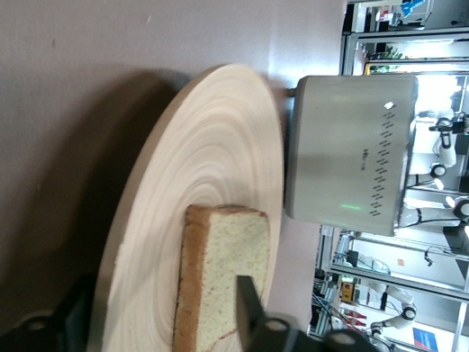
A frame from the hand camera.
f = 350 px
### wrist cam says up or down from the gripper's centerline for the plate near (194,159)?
Nudge it up.

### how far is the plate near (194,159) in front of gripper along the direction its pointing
Looks like 0.068 metres.

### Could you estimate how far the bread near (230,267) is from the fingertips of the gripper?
approx 0.106 metres

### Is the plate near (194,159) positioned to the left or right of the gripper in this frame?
Right, I think.

